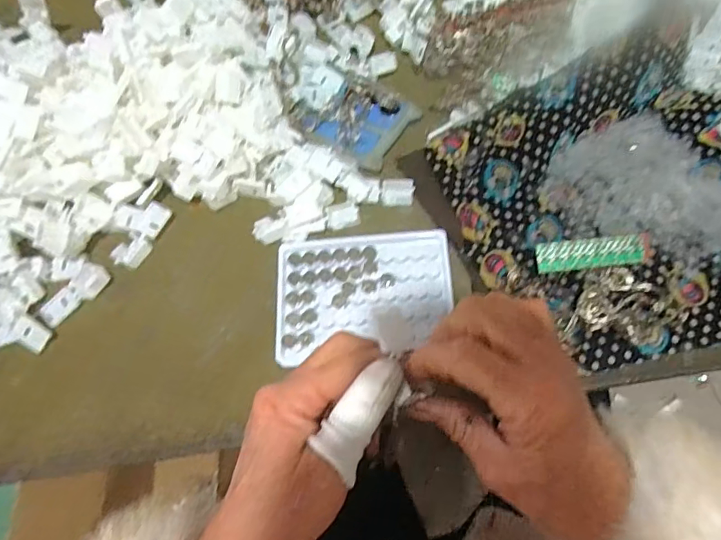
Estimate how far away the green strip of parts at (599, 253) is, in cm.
38.5
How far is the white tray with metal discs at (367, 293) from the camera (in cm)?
38.0
